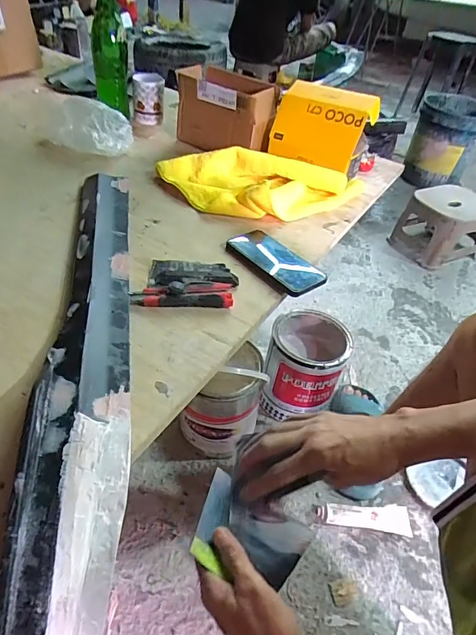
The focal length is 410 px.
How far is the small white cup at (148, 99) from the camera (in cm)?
105.2
